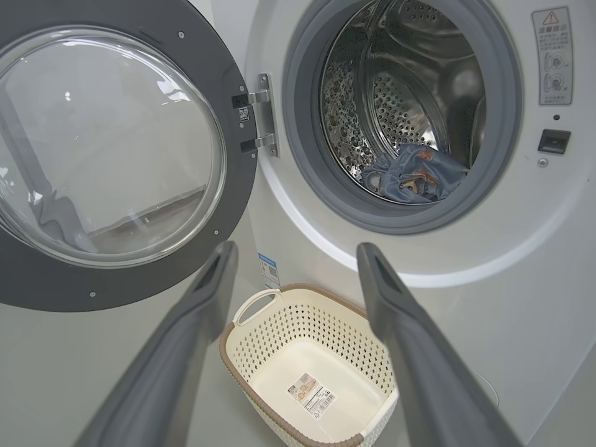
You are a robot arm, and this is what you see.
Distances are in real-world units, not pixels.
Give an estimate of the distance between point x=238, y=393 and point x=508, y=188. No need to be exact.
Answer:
From point x=238, y=393 to point x=508, y=188 it is 53 centimetres.
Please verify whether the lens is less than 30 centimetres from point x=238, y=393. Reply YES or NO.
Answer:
NO
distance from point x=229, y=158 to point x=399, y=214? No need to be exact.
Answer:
The 3D distance between point x=229, y=158 and point x=399, y=214 comes to 26 centimetres.
